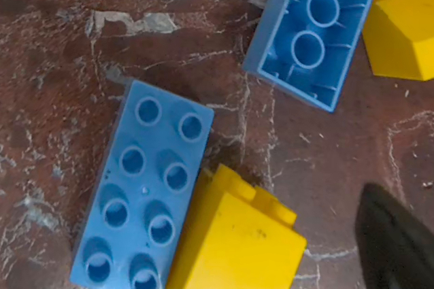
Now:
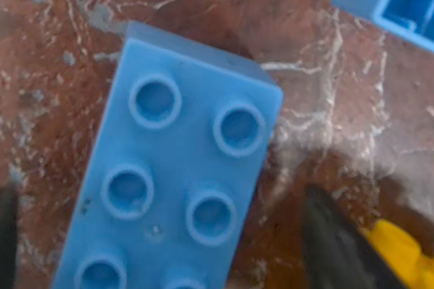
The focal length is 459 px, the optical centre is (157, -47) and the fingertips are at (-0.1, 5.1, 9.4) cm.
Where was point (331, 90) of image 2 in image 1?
[244, 121]
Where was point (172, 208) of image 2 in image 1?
[156, 172]
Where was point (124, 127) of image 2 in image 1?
[132, 125]
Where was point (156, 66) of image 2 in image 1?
[149, 93]
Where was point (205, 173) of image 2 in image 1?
[174, 152]
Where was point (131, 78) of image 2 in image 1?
[136, 99]
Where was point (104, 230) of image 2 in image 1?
[119, 184]
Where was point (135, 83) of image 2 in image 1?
[138, 101]
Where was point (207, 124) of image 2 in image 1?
[175, 124]
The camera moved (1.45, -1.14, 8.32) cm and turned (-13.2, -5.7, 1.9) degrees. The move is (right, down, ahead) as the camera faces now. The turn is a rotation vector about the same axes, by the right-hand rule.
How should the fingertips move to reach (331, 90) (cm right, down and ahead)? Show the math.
Same point in image 1: (244, 121)
Lens distortion: small, but non-square pixels can throw off triangulation
Estimated depth ≈ 10.8 cm
Right of the camera ≈ 4.1 cm
Down from the camera ≈ 3.0 cm
Offset = (right, down, depth) - fingertips = (4.1, 3.0, 10.8) - (-0.1, 5.1, 9.4) = (4.2, -2.1, 1.4) cm
Would closing now pinch that exact spot? no
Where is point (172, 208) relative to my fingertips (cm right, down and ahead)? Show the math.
Same point in image 1: (156, 172)
Lens distortion: small
Corrected for the turn = (156, 172) rotated by (13.2, 5.7, -1.9) degrees = (205, 53)
Disparity in y = 53 - 208 = -155 px
Pixels from centre = 53 - (-47) = 100 px
Depth = (focal length · move down - pixels from centre · move ahead) / disparity = (459 · (-1.14) - 100 · 8.32) / (-155) = (-523.26 - 832) / (-155) = -1355.26 / (-155) = 8.7 cm
Right of the camera ≈ 0.3 cm
Down from the camera ≈ 4.6 cm
Offset = (right, down, depth) - fingertips = (0.3, 4.6, 8.7) - (-0.1, 5.1, 9.4) = (0.4, -0.5, -0.7) cm
Would closing now pinch that exact spot? yes
